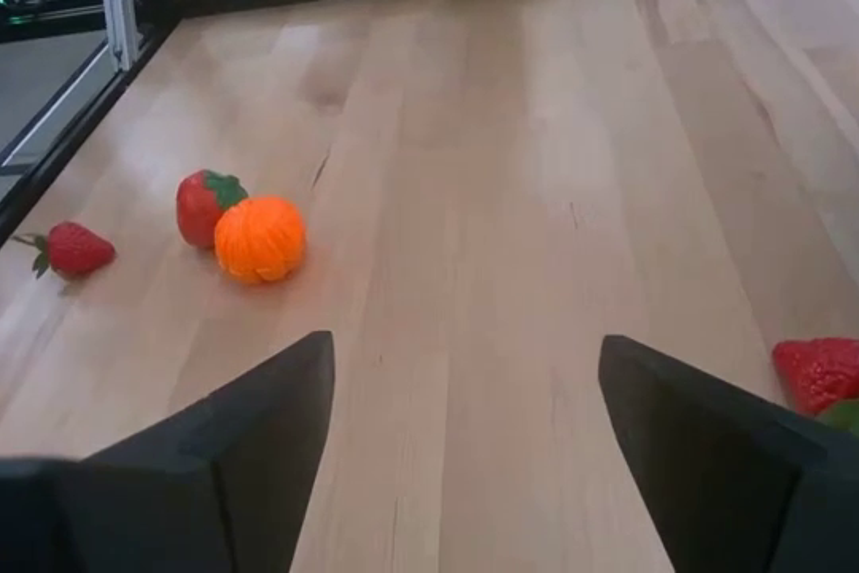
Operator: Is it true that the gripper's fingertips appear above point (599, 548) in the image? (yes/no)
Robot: yes
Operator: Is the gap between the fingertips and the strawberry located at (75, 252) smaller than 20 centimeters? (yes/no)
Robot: no
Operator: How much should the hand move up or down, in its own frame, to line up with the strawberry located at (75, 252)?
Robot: 3.9 centimeters down
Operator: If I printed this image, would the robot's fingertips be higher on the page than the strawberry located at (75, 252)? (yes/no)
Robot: no
